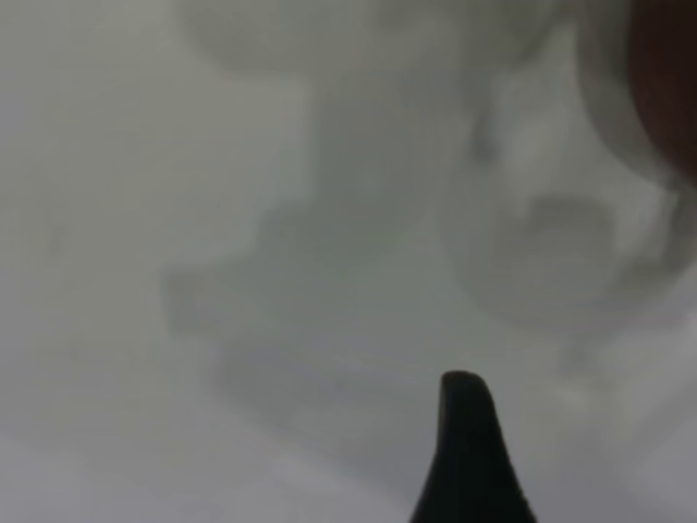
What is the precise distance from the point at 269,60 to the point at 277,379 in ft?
0.335

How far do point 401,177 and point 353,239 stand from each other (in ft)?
0.079

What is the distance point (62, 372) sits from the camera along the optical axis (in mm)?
224

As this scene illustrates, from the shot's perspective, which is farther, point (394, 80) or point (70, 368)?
point (70, 368)

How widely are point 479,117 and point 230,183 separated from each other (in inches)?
2.99

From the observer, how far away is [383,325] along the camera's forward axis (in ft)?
0.709

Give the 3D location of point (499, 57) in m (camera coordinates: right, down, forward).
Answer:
(0.040, -0.059, 0.188)

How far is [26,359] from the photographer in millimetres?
222

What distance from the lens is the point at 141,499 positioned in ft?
0.790

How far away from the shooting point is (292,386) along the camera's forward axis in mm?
224

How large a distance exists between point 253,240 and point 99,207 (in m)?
0.047

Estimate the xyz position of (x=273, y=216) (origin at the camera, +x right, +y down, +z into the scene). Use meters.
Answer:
(-0.025, -0.016, 0.204)

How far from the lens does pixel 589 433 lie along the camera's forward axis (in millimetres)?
229

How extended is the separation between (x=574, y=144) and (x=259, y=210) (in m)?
0.095

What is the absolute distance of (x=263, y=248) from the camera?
208 millimetres

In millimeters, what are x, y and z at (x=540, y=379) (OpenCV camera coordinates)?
(61, 37, 222)

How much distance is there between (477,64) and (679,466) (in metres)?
0.155

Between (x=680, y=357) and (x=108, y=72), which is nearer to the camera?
(x=108, y=72)

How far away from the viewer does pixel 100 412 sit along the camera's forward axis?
229mm

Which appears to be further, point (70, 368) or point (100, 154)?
point (70, 368)

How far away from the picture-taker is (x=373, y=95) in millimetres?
191
